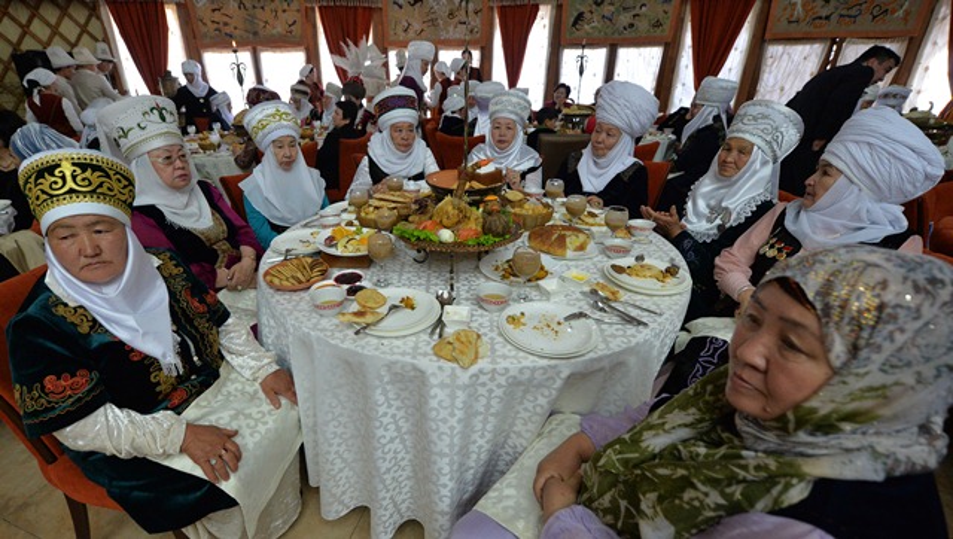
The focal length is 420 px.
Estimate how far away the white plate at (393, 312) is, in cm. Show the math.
Endpoints: (358, 326), (431, 326)
Actual size ≈ 28.5 cm
Size in pixels = 431 - 358 = 73 px
Distance = focal length × actual size / size in pixels = 420 × 28.5 / 73 = 164.0 cm
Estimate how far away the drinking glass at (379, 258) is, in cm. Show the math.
Endpoints: (381, 231), (381, 287)
Actual size ≈ 26.5 cm
Size in pixels = 287 - 231 = 56 px
Distance = focal length × actual size / size in pixels = 420 × 26.5 / 56 = 198.8 cm
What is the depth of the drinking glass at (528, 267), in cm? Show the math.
Endpoints: (525, 246), (525, 284)
Actual size ≈ 16.7 cm
Size in pixels = 284 - 246 = 38 px
Distance = focal length × actual size / size in pixels = 420 × 16.7 / 38 = 184.6 cm
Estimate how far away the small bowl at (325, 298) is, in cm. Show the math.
Endpoints: (309, 297), (346, 297)
Actual size ≈ 14.5 cm
Size in pixels = 346 - 309 = 37 px
Distance = focal length × actual size / size in pixels = 420 × 14.5 / 37 = 164.6 cm
